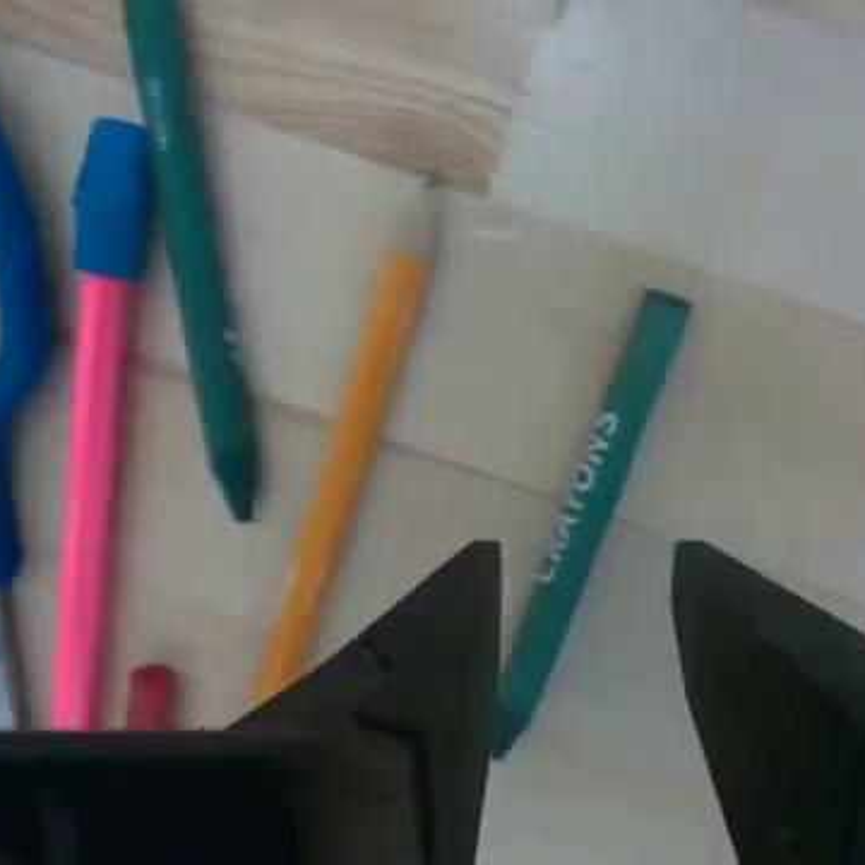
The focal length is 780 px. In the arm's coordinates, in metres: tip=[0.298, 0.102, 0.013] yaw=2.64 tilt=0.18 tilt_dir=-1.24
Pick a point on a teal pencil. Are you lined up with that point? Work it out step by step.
Teal pencil: pixel (589, 491)
Where the gripper would land: (595, 516)
Gap right in the picture ≈ -0.001 m
Gap up in the picture ≈ 0.004 m
Picture right, in the arm's axes = (cos(yaw), sin(yaw)) = (cos(2.64), sin(2.64)) = (-0.877, 0.481)
Picture up, in the arm's axes = (-sin(yaw), cos(yaw)) = (-0.481, -0.877)
Move = gap right × picture right + gap up × picture up = -0.001 × (-0.877, 0.481) + 0.004 × (-0.481, -0.877) = (-0.001, -0.004) m
Target = tip + move = (0.298, 0.102) + (-0.001, -0.004) = (0.297, 0.098) m
Length of the move = √((-0.001)² + (-0.004)²) = 0.004 m
Lined up (within 0.02 m)? 0.004 < 0.02, so yes
